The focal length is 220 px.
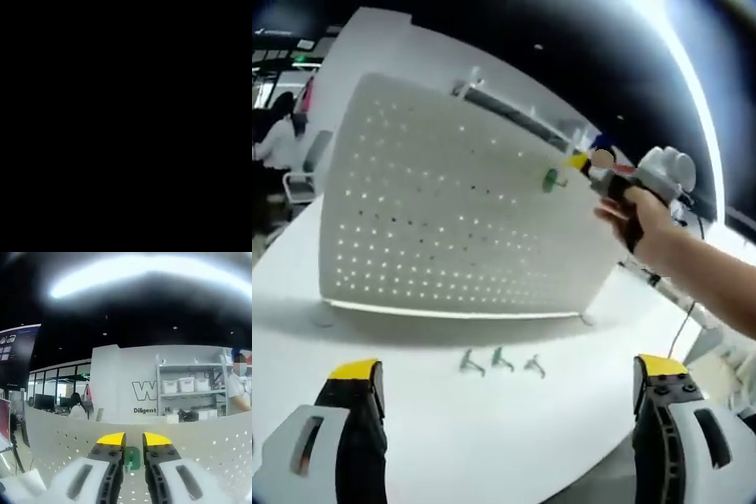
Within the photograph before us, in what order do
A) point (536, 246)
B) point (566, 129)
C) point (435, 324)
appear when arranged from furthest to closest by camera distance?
point (566, 129), point (536, 246), point (435, 324)

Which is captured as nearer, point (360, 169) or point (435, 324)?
point (360, 169)

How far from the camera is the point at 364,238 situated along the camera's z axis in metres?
0.29

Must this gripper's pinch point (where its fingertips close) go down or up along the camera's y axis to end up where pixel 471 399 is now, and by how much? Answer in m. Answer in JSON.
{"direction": "down", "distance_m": 0.163}

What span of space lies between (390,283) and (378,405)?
305mm

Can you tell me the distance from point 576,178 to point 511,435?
0.45 m

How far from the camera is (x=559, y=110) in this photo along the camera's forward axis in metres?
2.85

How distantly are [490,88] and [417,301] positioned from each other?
9.511 ft

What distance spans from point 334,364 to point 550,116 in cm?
353.8

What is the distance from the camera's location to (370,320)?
0.33m

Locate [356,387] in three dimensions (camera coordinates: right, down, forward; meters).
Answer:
(-0.061, 0.055, 0.064)

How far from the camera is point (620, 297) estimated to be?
1015mm

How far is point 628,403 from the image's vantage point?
0.35 meters

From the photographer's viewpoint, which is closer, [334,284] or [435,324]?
[334,284]

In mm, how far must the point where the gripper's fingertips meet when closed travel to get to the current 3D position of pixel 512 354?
316

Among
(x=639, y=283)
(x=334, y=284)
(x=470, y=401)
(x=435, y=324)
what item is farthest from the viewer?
(x=639, y=283)

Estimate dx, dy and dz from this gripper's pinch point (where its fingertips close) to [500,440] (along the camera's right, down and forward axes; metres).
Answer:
(-0.005, 0.201, 0.098)

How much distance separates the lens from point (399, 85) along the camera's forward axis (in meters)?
0.21

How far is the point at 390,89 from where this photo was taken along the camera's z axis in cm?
20.5

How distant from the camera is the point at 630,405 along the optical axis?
344mm

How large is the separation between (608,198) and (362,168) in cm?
34.0

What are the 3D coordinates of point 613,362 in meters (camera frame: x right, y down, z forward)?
(0.288, 0.289, 0.481)

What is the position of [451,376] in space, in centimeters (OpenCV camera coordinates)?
(-8.3, 19.2, 30.0)

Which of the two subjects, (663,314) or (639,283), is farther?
(639,283)

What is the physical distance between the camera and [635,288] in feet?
4.47

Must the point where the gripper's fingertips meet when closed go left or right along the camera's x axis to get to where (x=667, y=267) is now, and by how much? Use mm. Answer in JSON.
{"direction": "right", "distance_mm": 183}

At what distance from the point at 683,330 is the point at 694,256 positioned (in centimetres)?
127.8
